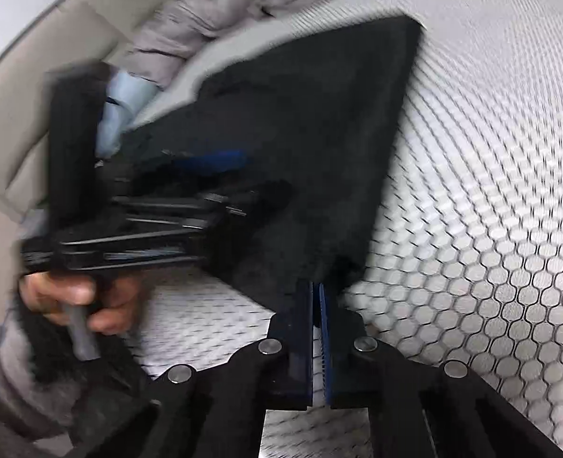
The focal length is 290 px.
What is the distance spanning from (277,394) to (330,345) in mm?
26

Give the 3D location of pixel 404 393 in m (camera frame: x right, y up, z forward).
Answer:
(0.031, -0.043, 0.062)

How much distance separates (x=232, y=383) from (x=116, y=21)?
159.3 cm

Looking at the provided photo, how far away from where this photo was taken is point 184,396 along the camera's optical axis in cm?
6.6

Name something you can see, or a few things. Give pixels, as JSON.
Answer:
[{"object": "mattress", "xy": [511, 174]}, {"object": "pants", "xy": [323, 156]}]

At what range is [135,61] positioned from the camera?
28.47 inches

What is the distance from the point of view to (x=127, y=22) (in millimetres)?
1015

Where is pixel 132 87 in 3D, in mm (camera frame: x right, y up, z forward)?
(-484, 438, 759)

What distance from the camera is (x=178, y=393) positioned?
0.067m

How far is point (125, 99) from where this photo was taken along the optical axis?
763mm

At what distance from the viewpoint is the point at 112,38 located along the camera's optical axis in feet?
3.190

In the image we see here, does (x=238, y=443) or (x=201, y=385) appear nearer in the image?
(x=238, y=443)

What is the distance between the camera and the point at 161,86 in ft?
2.463

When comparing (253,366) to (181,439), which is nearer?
(181,439)

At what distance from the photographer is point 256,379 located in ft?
0.239

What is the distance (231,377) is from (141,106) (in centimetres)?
93.3

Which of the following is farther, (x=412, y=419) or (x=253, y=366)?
(x=253, y=366)
